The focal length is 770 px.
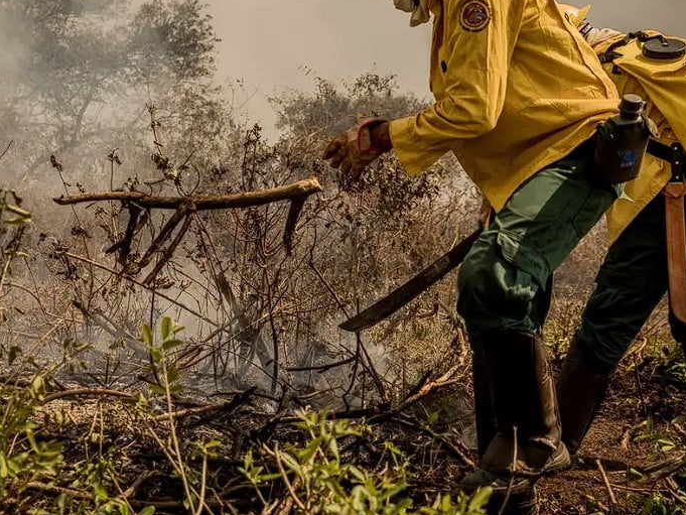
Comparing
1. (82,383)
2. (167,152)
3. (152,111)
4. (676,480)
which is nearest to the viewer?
(676,480)

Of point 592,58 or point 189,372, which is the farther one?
point 189,372

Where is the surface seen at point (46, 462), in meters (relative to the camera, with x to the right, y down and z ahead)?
(-0.53, 0.36, 1.35)

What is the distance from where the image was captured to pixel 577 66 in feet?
7.48

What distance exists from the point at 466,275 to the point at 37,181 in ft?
27.1

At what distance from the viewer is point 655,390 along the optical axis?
4.12 m

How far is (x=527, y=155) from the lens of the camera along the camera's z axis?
2266mm

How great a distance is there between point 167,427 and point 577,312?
11.3 feet

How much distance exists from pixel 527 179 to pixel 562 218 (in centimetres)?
14

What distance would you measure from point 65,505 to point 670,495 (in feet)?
4.69

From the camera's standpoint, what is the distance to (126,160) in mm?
9316

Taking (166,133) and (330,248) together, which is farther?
(166,133)

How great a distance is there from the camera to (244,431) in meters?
2.53

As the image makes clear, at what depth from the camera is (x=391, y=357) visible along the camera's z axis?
4.87 metres

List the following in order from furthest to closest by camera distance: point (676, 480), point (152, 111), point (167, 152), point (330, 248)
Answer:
point (167, 152) → point (330, 248) → point (152, 111) → point (676, 480)

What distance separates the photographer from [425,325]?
4.93 metres

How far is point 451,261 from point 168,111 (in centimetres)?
796

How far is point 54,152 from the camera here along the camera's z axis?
9.43 m

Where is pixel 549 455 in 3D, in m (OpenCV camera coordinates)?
(0.56, 0.53, 2.15)

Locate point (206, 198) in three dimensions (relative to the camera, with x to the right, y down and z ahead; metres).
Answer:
(-0.37, -0.16, 2.07)

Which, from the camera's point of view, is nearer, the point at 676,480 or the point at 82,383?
the point at 676,480

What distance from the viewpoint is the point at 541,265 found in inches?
83.0

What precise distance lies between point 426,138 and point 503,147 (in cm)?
26
